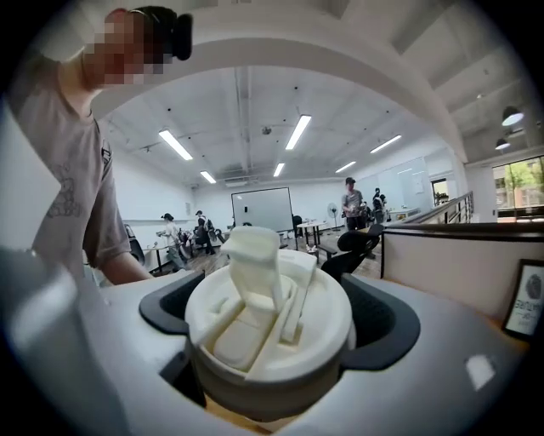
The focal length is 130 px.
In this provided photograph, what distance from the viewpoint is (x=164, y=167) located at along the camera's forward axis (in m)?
3.482

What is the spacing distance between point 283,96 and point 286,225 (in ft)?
9.386

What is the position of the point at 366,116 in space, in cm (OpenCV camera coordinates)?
(287.0, -296.6, 276.4)

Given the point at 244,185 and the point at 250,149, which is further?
the point at 244,185

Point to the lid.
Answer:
[264,324]

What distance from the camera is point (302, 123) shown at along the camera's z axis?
7.084ft

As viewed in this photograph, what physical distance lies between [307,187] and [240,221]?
436.0 centimetres

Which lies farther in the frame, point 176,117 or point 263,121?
point 263,121

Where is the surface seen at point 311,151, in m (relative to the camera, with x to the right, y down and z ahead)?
(1.625, -2.584, 4.795)

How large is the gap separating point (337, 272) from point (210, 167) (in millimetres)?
5383

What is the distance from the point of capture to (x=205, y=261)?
3.715m

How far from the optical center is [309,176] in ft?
19.516

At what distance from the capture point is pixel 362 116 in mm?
2798

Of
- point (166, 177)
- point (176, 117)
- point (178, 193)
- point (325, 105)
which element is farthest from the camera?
point (178, 193)

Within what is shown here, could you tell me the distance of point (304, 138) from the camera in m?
3.867

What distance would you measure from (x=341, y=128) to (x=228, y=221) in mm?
5835

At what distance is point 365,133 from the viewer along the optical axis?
3.601 metres

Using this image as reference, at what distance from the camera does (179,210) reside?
4.575 m
